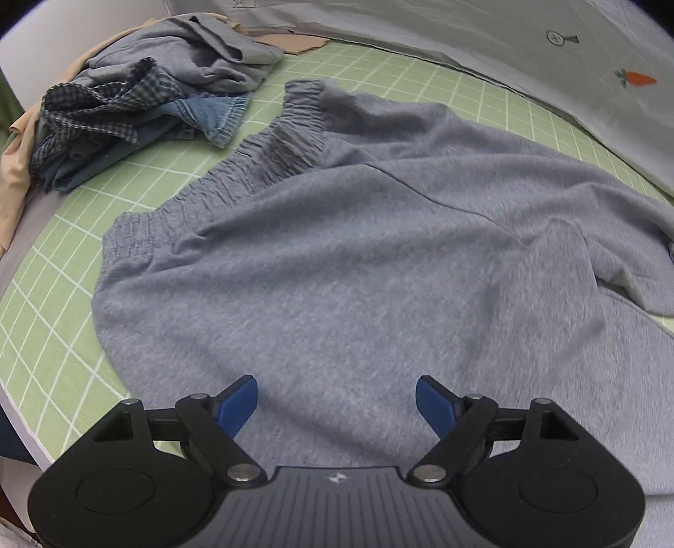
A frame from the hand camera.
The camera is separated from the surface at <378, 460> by 15 centimeters.
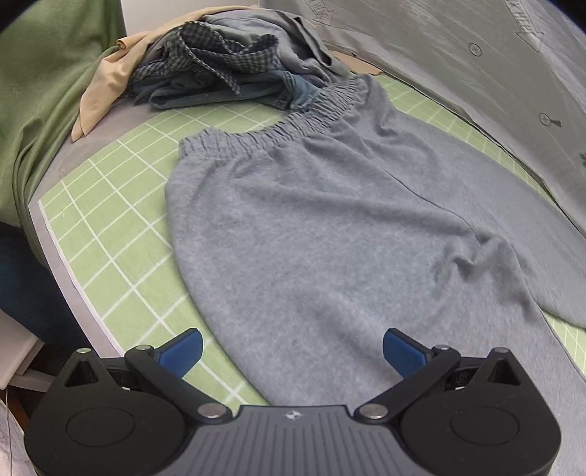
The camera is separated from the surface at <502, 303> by 21 centimeters.
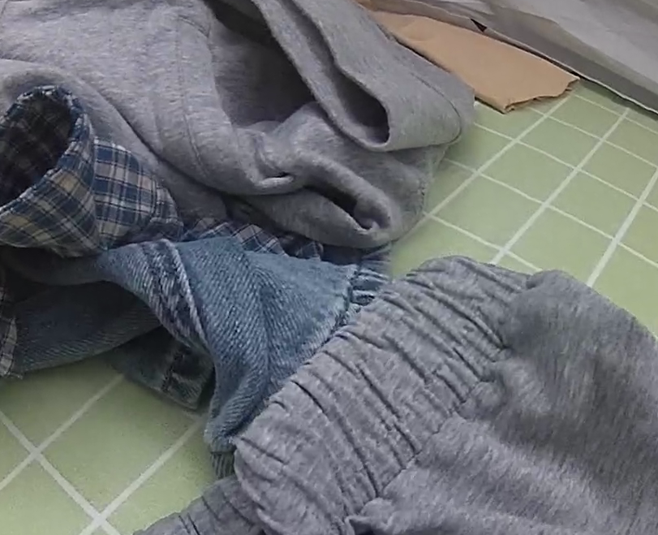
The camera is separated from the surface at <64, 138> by 14 centimeters.
